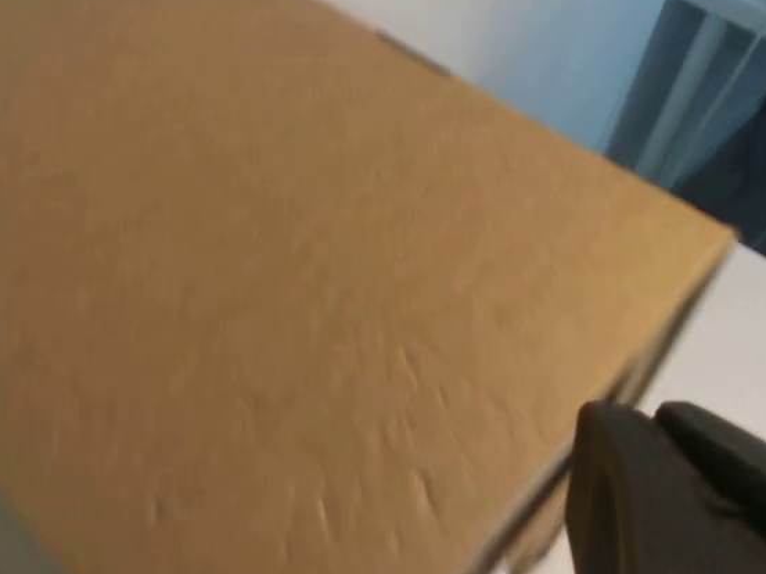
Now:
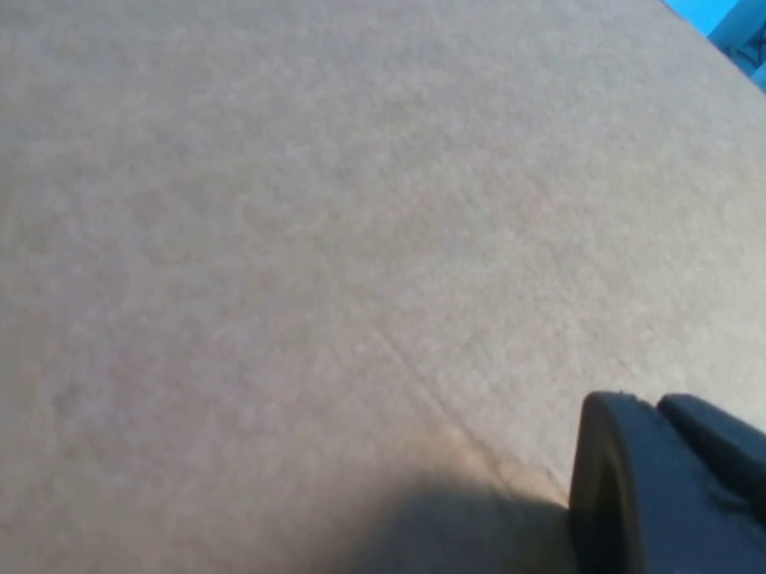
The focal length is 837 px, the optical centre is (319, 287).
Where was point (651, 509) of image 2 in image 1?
on the gripper
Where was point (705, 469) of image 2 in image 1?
on the gripper
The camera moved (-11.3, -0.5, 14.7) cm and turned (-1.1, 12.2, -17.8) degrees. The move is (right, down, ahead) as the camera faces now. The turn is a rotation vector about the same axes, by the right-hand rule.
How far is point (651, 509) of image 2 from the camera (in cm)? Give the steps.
In image 1: it moves with the camera, so can't triangulate
Depth by eye: about 8.4 cm
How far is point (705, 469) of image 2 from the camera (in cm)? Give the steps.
In image 1: it moves with the camera, so can't triangulate
Depth by eye: about 9.4 cm
